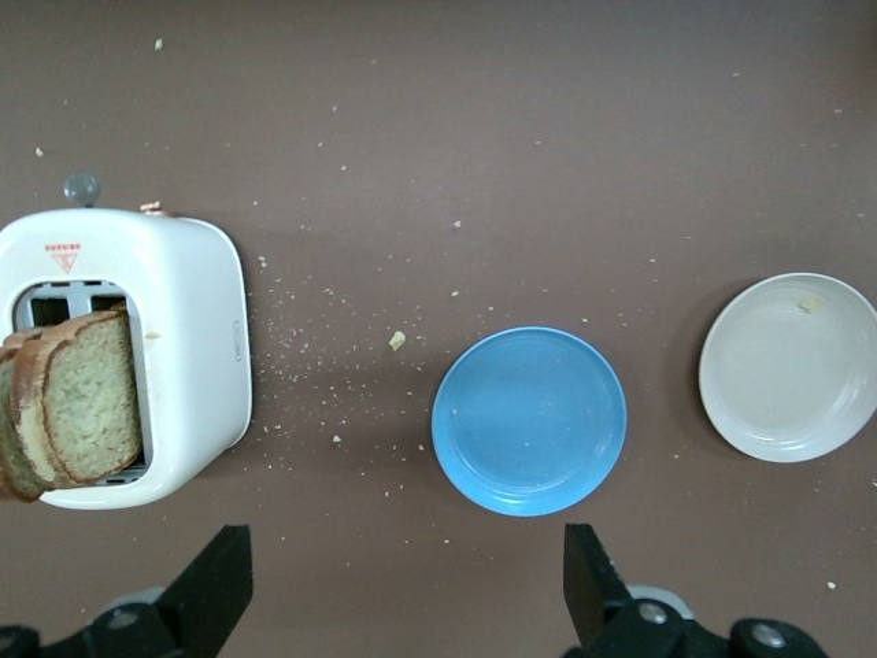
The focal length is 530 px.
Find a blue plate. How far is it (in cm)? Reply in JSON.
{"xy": [530, 410], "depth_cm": 55.1}
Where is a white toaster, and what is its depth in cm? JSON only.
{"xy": [74, 261], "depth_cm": 36.6}
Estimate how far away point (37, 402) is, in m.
0.31
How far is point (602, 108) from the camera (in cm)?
52.0
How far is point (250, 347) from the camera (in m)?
0.54
